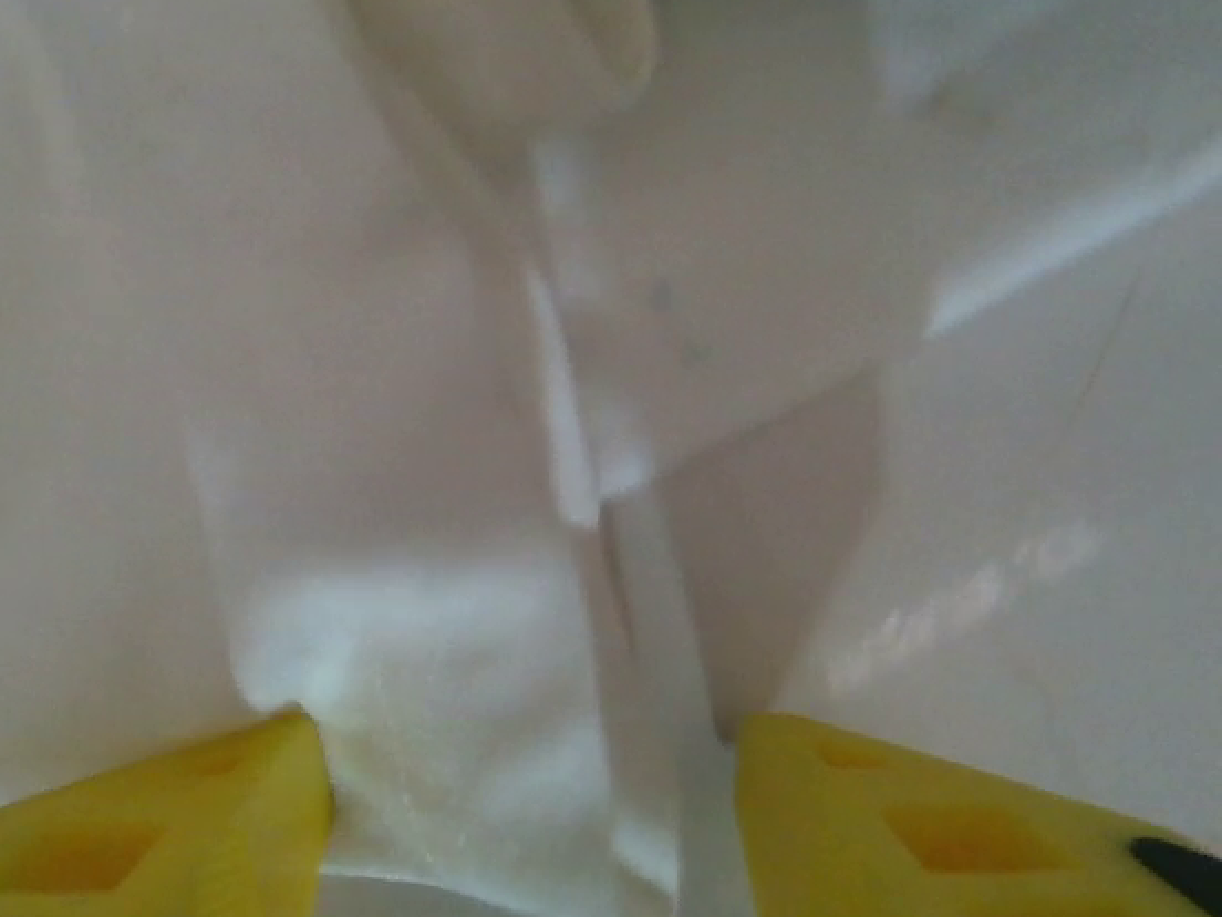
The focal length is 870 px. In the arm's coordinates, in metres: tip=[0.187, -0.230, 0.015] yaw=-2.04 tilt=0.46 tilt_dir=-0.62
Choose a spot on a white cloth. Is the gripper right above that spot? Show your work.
White cloth: at (468, 725)
Where the gripper would land: (529, 759)
Gap right in the image ≈ -0.007 m
Gap up in the image ≈ 0.005 m
Image right, in the arm's axes = (cos(yaw), sin(yaw)) = (cos(-2.04), sin(-2.04)) = (-0.452, -0.892)
Image up, in the arm's axes = (-sin(yaw), cos(yaw)) = (0.892, -0.452)
Move = gap right × image right + gap up × image up = -0.007 × (-0.452, -0.892) + 0.005 × (0.892, -0.452) = (0.008, 0.004) m
Goal = tip + move = (0.187, -0.230) + (0.008, 0.004) = (0.195, -0.226) m
Distance to move = √(0.008² + 0.004²) = 0.009 m
Lined up (within 0.02 m)? 0.009 < 0.02, so yes
